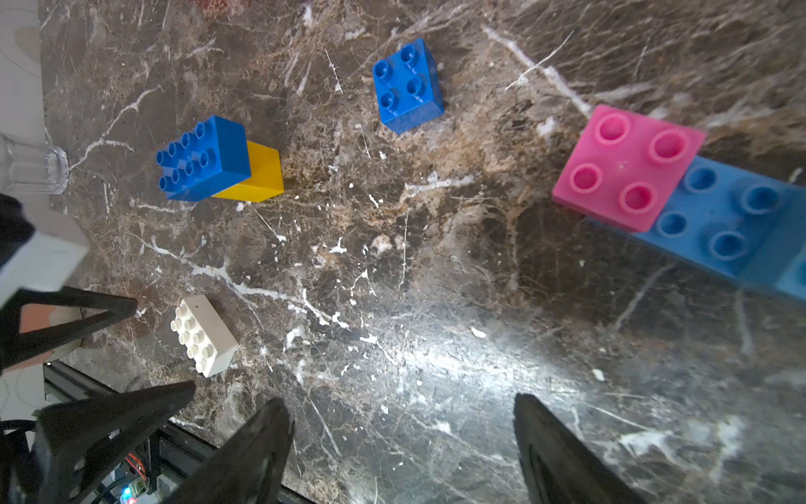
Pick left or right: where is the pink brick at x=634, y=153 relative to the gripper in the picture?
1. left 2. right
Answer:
2. right
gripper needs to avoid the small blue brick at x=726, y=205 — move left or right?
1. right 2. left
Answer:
2. left
